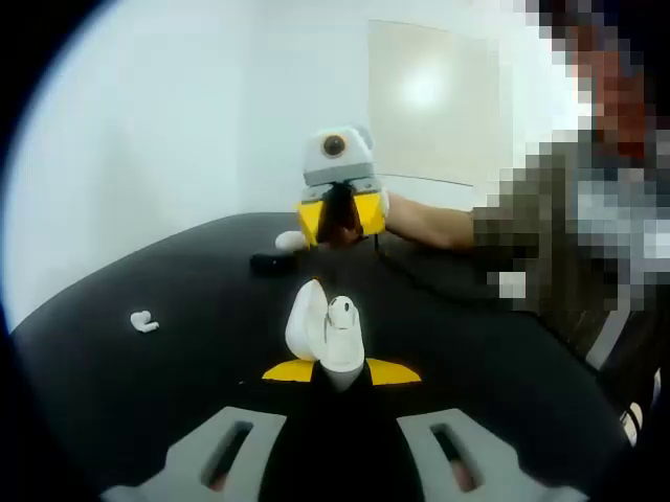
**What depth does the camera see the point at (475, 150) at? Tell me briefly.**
The point at (475, 150) lies at roughly 0.634 m from the camera.

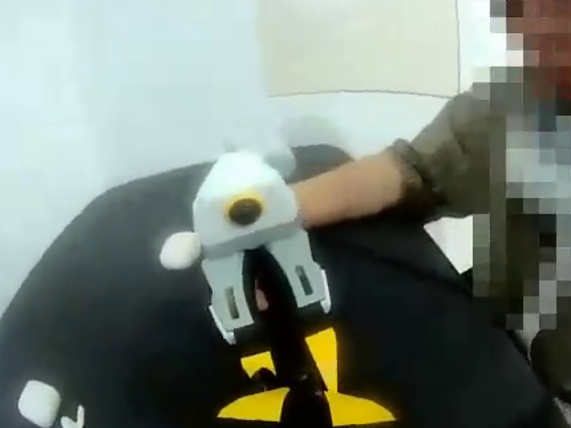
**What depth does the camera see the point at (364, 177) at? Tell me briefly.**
The point at (364, 177) lies at roughly 0.347 m from the camera.

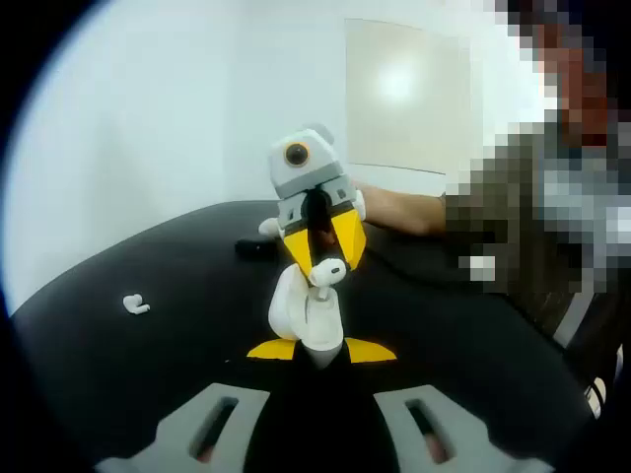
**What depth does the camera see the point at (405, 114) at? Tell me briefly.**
The point at (405, 114) lies at roughly 0.628 m from the camera.

